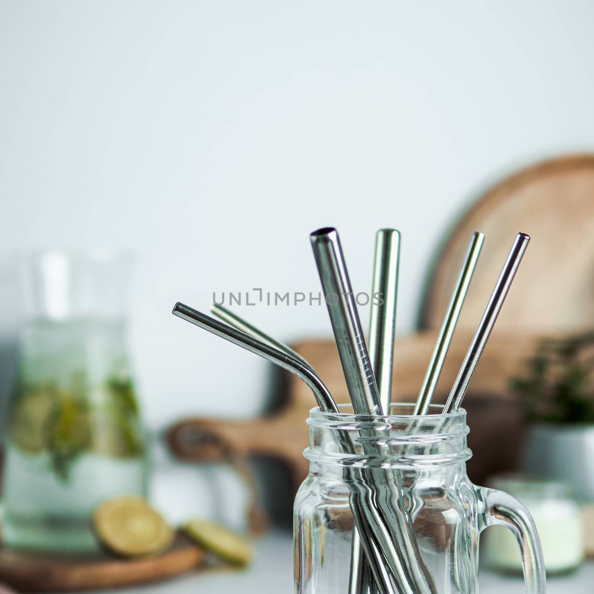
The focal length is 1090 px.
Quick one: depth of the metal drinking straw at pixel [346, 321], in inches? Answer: 16.5 inches
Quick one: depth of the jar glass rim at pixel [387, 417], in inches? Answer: 17.1 inches
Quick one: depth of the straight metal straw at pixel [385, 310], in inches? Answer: 18.2 inches
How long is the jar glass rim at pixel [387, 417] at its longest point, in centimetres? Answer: 6.4 centimetres
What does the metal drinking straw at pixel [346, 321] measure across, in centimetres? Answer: 1.0 centimetres
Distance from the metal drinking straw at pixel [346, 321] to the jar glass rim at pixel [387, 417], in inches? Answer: 1.8 inches
